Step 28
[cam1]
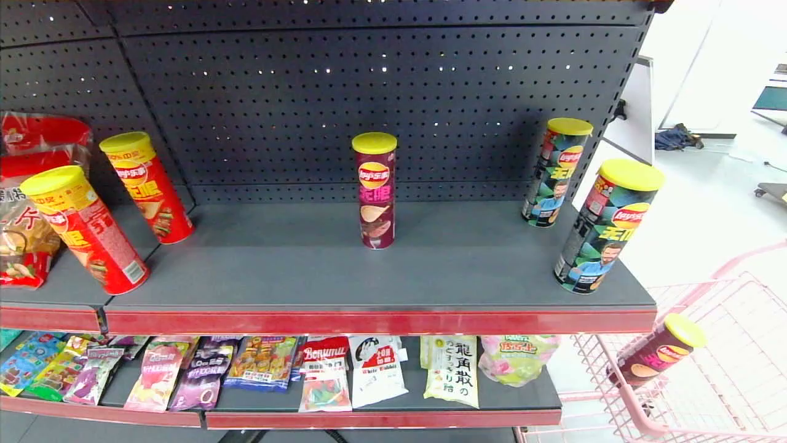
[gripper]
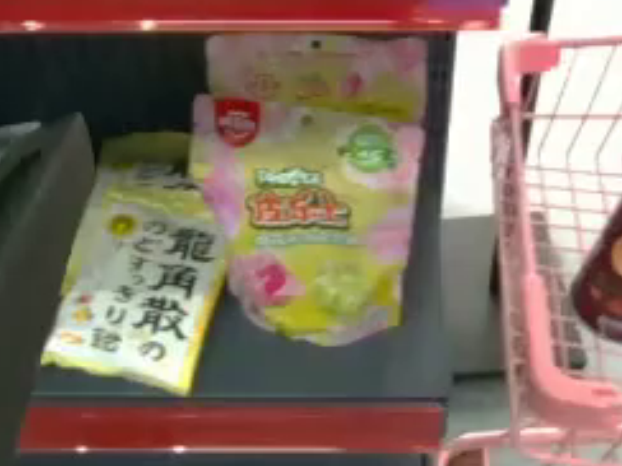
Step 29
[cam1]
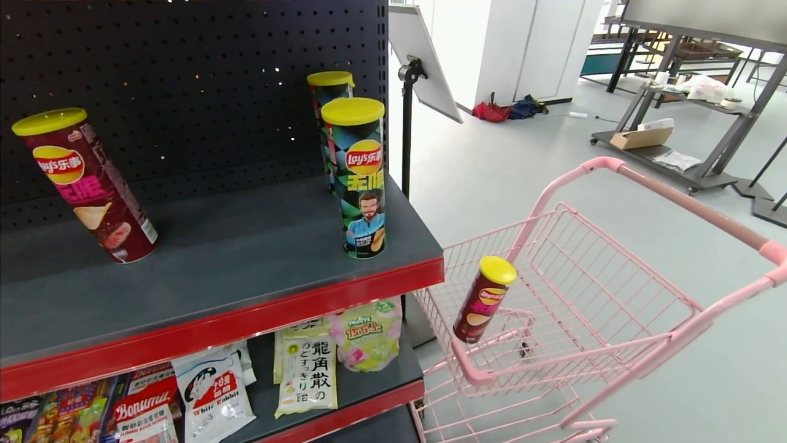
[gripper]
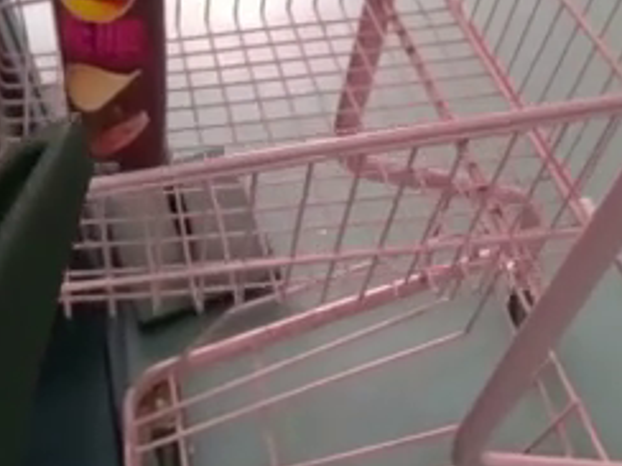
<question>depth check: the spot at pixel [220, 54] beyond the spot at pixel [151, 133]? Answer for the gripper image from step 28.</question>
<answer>No</answer>
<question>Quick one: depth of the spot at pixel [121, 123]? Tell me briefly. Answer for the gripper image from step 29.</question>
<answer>Approximately 542 mm.</answer>
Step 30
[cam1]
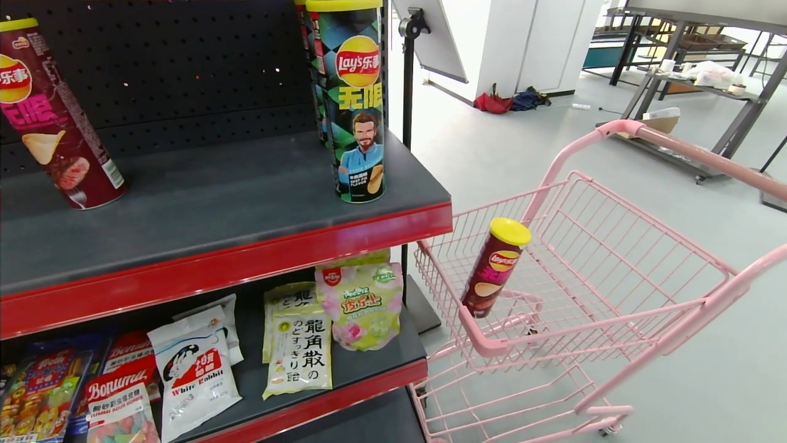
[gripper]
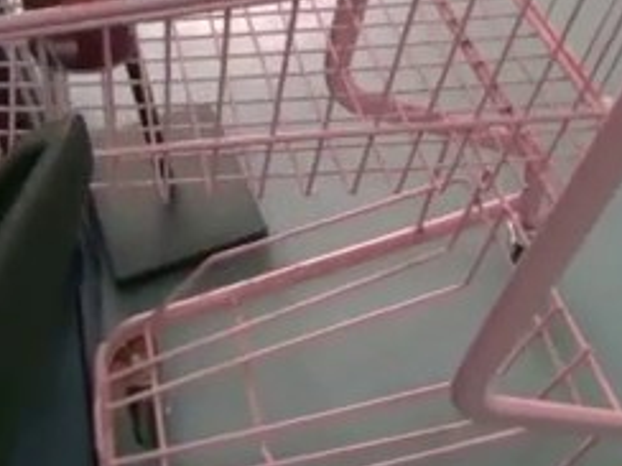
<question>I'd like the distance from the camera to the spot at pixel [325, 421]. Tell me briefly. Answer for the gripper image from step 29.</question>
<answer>Approximately 1092 mm.</answer>
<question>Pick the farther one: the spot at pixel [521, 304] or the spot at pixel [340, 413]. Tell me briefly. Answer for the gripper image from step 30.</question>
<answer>Farther: the spot at pixel [340, 413]</answer>
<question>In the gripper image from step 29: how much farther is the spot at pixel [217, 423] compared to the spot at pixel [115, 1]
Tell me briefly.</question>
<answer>I'd say 582 mm.</answer>
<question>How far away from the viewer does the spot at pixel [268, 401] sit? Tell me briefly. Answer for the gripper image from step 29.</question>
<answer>It's 1093 mm away.</answer>
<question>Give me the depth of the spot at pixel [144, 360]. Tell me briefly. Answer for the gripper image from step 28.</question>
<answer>About 680 mm.</answer>
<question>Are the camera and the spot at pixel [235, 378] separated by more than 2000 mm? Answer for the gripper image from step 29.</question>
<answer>No</answer>
